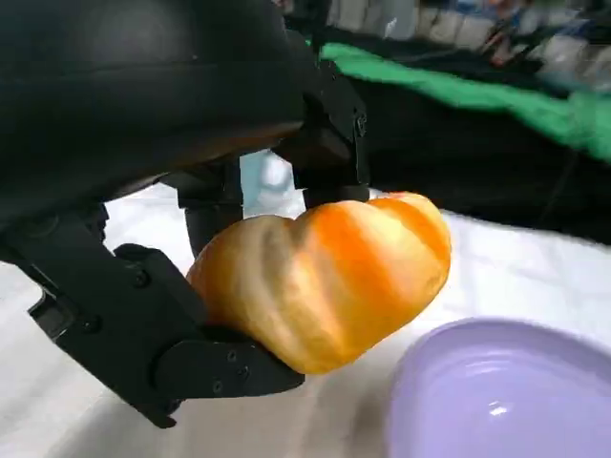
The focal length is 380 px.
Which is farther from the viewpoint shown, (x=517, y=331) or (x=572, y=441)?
(x=517, y=331)

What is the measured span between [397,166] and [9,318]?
0.581 metres

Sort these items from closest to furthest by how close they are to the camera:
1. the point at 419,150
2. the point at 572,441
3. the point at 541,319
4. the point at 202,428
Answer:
the point at 202,428, the point at 572,441, the point at 541,319, the point at 419,150

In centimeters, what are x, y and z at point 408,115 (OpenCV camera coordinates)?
(16.6, -19.6, 64.1)

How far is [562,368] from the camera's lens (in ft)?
0.749

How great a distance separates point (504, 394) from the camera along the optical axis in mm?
214

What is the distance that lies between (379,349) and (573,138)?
1.789 feet

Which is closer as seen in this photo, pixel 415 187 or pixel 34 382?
pixel 34 382

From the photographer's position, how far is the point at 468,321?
225 millimetres

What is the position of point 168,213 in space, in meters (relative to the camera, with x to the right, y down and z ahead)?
(-0.123, -0.015, 0.326)

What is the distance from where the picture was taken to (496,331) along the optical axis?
230 mm

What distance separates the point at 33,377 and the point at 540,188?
68.4 cm

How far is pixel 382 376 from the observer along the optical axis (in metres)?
0.216

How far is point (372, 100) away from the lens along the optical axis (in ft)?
2.135

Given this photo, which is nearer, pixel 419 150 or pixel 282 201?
pixel 282 201

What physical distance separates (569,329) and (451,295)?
0.096 metres

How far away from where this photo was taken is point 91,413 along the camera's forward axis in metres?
0.163

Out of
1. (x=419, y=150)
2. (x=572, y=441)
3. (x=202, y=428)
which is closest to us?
(x=202, y=428)

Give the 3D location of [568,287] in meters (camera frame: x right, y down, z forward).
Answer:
(0.245, 0.055, 0.354)

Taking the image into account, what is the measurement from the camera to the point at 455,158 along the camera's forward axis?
634mm

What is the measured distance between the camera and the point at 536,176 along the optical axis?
60.8 cm

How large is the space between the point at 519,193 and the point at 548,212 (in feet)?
0.185

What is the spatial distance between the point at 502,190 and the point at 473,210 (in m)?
0.057
